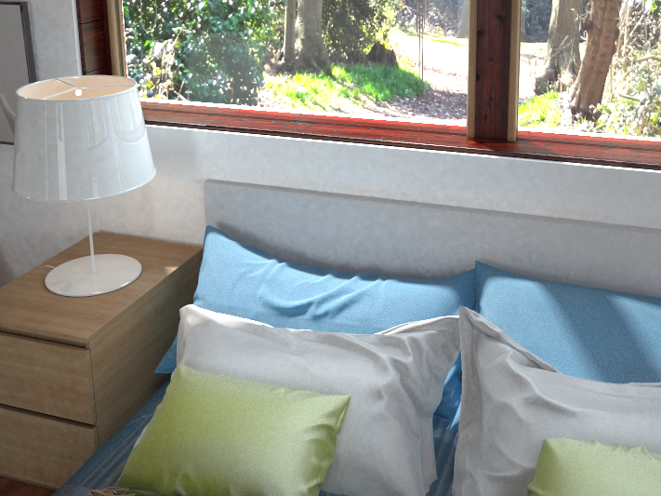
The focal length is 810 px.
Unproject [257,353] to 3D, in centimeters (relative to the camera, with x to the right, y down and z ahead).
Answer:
(-18, 26, 214)

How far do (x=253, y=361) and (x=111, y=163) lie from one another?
67 centimetres

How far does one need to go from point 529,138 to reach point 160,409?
1.25 m

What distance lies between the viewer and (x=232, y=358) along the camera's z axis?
2146 millimetres

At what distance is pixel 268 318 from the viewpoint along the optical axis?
7.66 ft

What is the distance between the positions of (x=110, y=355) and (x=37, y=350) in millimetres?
187

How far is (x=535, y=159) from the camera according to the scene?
7.41 ft

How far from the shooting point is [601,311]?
84.4 inches

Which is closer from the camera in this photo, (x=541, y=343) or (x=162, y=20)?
(x=541, y=343)

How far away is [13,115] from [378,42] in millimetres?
1317

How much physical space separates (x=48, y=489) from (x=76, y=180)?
0.90 metres

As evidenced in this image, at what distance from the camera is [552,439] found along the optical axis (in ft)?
5.94

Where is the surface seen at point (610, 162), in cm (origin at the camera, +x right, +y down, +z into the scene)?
(77, -23, 219)

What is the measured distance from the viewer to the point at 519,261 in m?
2.34

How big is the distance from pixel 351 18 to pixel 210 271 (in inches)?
34.2

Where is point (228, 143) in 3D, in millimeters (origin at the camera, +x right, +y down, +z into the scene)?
(-326, -330, 2586)

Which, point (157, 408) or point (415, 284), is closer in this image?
point (157, 408)

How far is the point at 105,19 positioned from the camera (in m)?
2.73

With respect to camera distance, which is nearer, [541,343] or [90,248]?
[541,343]

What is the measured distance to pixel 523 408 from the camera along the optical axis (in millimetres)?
1867

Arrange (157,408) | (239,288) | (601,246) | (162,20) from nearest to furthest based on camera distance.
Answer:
1. (157,408)
2. (601,246)
3. (239,288)
4. (162,20)

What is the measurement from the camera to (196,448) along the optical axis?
1930 millimetres

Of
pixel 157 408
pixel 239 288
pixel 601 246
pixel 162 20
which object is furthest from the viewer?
pixel 162 20
